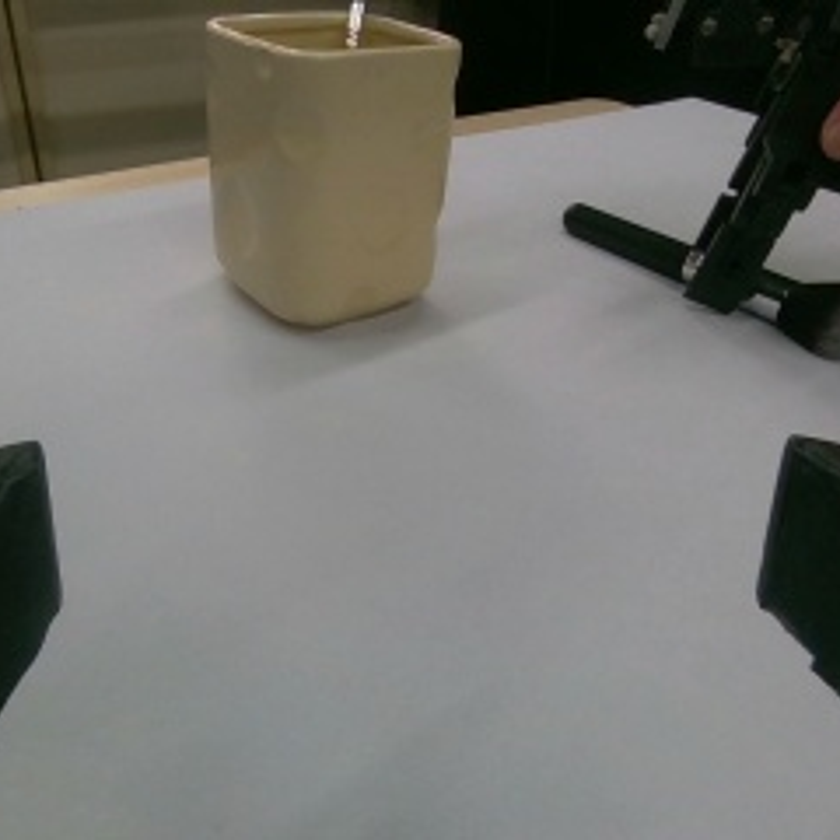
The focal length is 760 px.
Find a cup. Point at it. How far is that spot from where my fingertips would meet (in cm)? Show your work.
Where the fingertips would meet: pixel (398, 470), depth ≈ 11.4 cm
Cup: pixel (330, 113), depth ≈ 26.4 cm
Forward = object depth - fingertip depth = 26.4 - 11.4 = 15.0 cm
Right of the fingertips ≈ -1.1 cm
Down from the fingertips ≈ -11.4 cm
Total distance = √(forward² + right² + down²) = √(15.0² + (-1.1)² + (-11.4)²) = 18.9 cm
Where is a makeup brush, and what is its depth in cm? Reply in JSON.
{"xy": [834, 313], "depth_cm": 31.0}
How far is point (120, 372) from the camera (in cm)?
29.0
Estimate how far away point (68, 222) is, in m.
0.406
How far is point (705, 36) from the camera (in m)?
0.295
